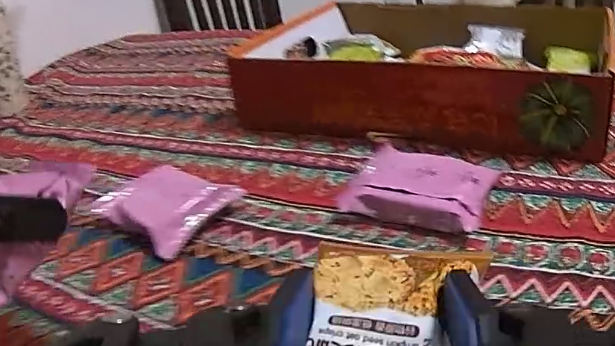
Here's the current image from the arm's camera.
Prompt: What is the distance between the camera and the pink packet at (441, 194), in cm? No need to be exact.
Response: 33 cm

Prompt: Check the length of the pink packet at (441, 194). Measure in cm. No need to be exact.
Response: 8 cm

